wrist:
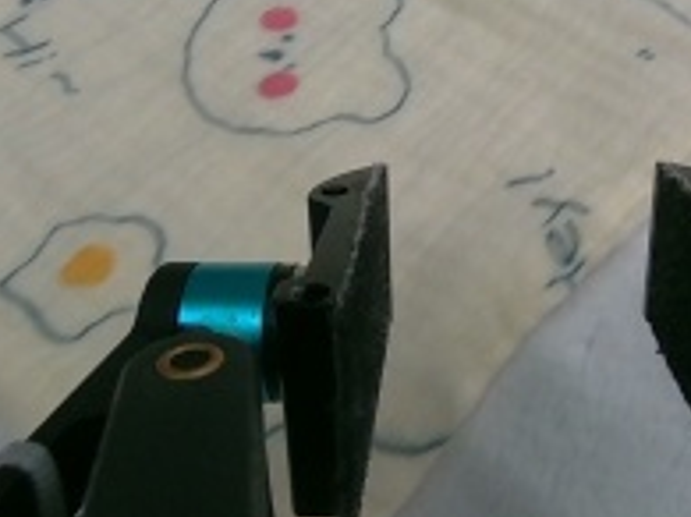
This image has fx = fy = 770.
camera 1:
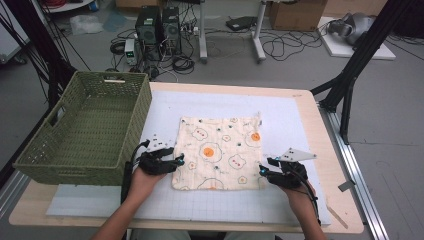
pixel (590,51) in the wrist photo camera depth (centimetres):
16.6
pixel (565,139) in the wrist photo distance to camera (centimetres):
15.5
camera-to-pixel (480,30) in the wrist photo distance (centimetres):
17.3
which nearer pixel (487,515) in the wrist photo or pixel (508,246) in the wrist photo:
pixel (487,515) in the wrist photo
